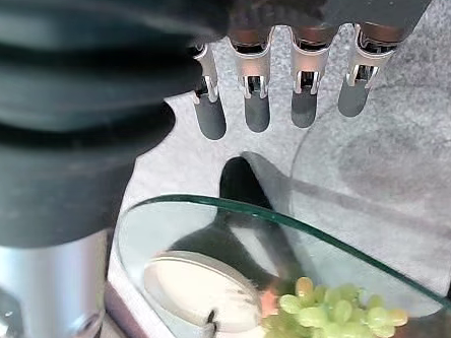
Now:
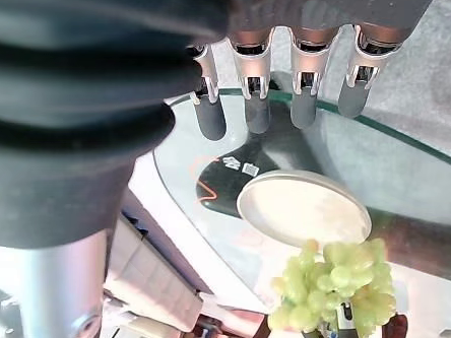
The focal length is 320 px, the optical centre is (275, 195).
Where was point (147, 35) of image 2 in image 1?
on the gripper
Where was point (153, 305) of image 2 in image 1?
out of view
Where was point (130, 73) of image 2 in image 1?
on the gripper
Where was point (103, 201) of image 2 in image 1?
on the gripper
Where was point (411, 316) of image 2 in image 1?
out of view
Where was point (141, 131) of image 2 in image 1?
on the gripper
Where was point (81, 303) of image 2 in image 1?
on the gripper
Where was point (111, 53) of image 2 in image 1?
on the gripper
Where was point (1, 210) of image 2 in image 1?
on the gripper
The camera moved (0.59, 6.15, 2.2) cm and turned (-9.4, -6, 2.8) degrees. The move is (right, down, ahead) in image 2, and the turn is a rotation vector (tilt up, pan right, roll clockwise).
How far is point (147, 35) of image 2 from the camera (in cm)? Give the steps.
In image 1: it moves with the camera, so can't triangulate
Depth: about 5.3 cm
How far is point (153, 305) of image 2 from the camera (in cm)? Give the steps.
In image 1: out of view, so can't triangulate
Depth: about 237.9 cm
